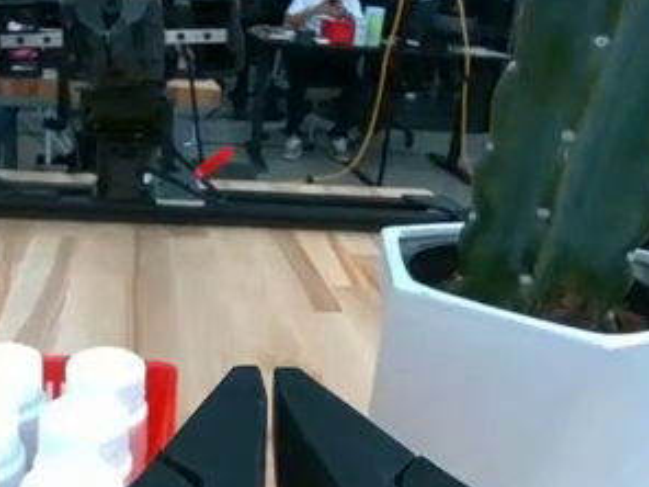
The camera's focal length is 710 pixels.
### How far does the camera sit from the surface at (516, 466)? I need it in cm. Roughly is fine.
around 27 centimeters

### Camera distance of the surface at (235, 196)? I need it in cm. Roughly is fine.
around 78 centimeters

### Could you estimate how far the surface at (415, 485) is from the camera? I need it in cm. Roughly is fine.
around 7 centimeters

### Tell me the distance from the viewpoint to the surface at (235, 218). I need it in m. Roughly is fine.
around 0.75 meters

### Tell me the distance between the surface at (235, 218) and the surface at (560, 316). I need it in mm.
around 503 millimeters

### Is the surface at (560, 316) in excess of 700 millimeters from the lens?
no

